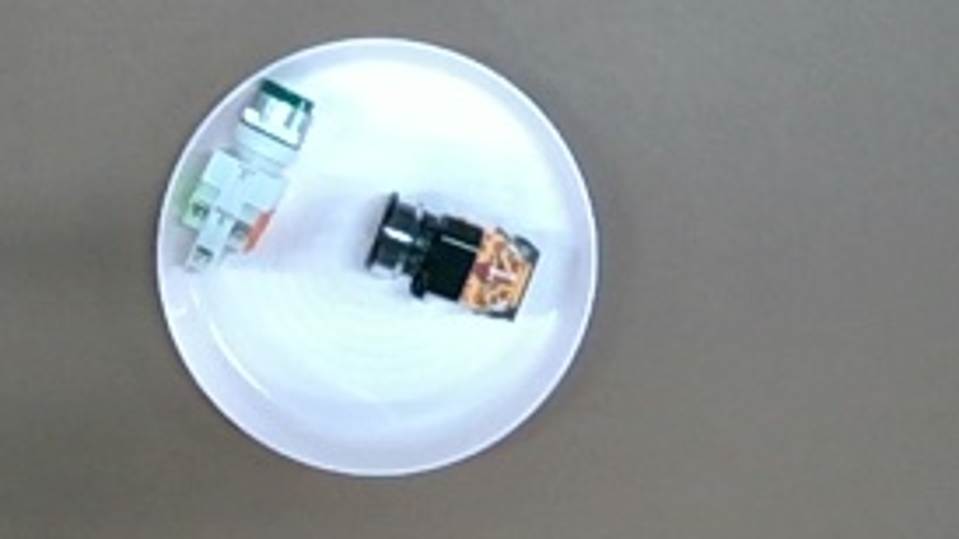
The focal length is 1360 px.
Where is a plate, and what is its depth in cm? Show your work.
Pixel: (358, 376)
Opposite edges: (159, 257), (596, 257)
Apparent size = 596 - 159 = 437 px
Physical size ≈ 18.5 cm
Distance from the camera = focal length · physical size / apparent size = 1360 · 18.5 / 437 = 57.6 cm
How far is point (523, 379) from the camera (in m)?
0.587
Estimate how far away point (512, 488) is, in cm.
59.9
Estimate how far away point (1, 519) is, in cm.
59.4
